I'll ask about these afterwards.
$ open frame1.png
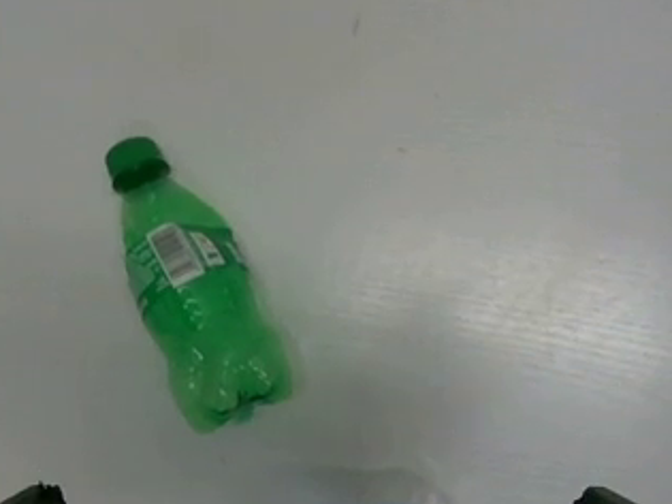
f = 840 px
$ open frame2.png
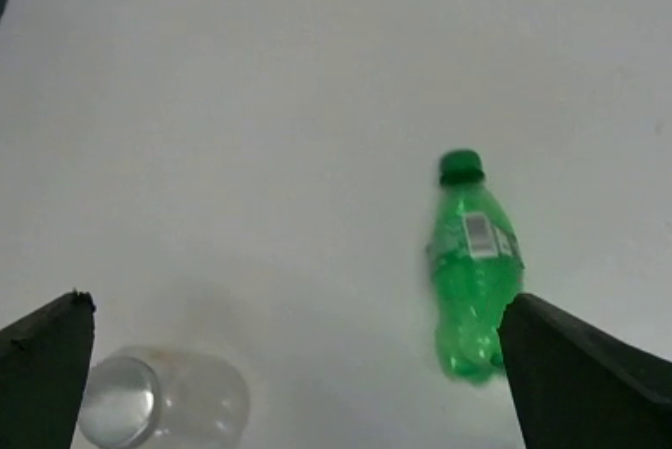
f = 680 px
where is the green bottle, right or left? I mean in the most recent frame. right
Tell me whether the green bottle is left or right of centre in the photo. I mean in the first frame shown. left
